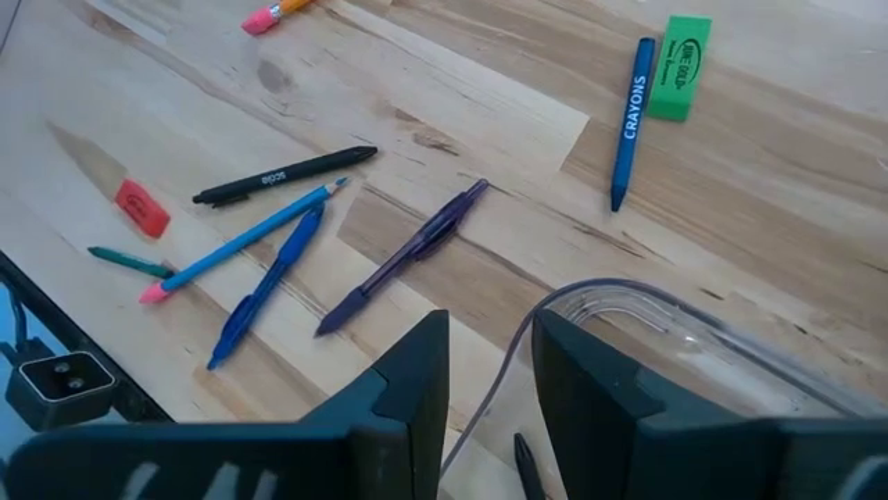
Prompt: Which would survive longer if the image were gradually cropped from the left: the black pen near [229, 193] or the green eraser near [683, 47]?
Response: the green eraser

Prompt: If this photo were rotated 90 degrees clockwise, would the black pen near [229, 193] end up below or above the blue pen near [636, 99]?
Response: above

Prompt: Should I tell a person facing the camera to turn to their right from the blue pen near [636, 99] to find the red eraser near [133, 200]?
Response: yes

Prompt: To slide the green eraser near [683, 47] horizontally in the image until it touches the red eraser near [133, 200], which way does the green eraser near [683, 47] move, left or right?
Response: left

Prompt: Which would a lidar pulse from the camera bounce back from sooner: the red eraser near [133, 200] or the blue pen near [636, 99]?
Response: the blue pen

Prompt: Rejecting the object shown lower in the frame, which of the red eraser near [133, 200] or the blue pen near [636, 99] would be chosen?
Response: the blue pen

